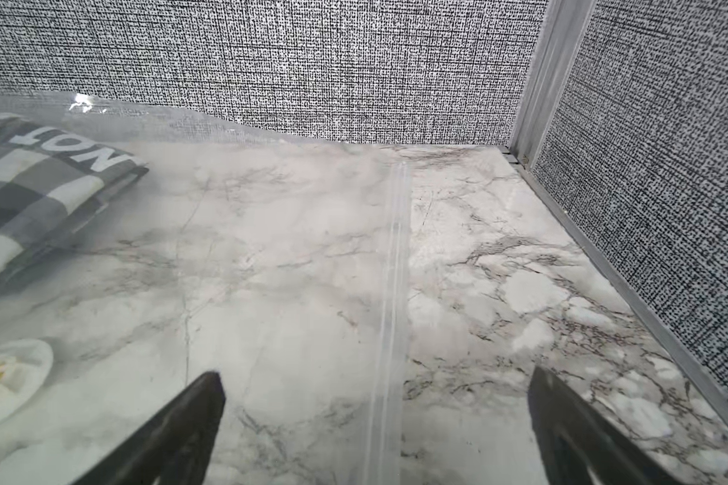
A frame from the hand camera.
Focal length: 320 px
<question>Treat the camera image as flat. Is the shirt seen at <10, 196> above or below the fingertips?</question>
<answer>above</answer>
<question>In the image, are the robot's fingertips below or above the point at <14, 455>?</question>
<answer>above</answer>
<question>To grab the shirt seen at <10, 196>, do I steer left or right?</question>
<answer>left</answer>
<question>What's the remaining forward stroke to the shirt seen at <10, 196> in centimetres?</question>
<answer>16.1 cm</answer>
